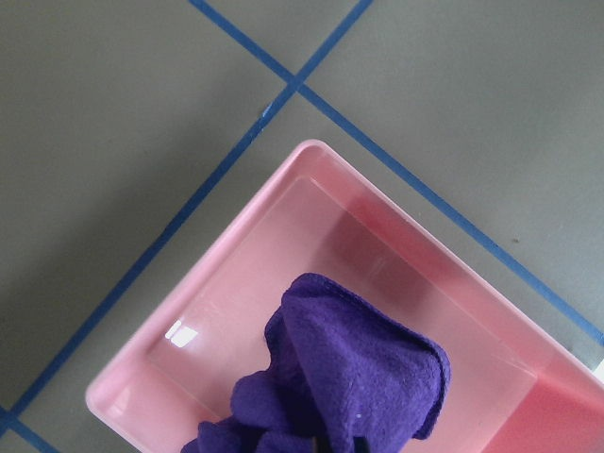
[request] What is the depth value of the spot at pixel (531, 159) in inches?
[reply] 16.8
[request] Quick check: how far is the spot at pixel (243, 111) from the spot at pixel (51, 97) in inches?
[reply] 6.9
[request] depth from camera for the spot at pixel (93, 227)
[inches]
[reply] 15.7
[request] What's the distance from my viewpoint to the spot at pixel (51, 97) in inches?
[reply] 15.7
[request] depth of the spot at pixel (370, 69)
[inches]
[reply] 16.4
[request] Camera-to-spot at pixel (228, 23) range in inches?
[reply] 16.1
